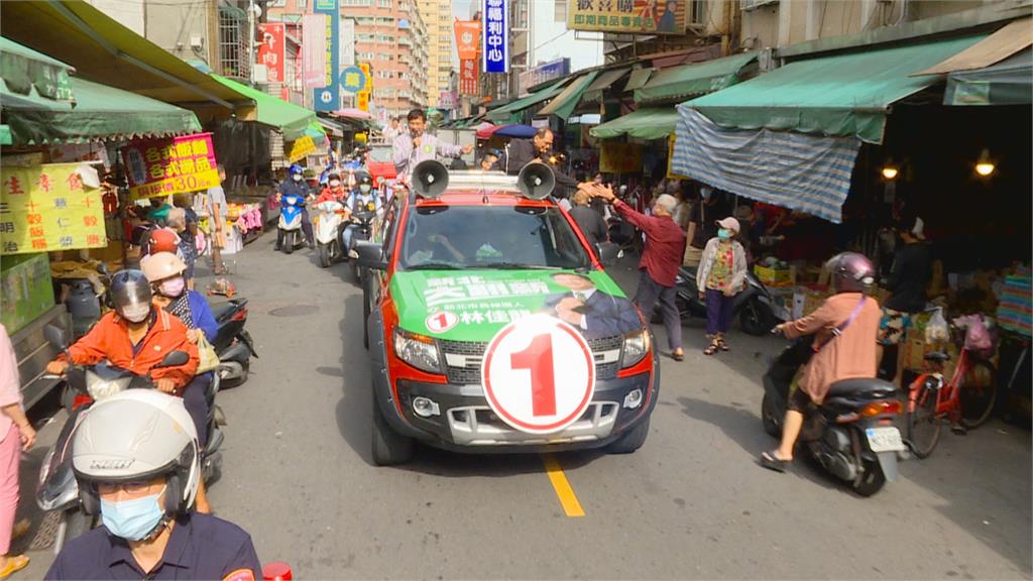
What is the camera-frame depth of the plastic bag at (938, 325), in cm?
744.1
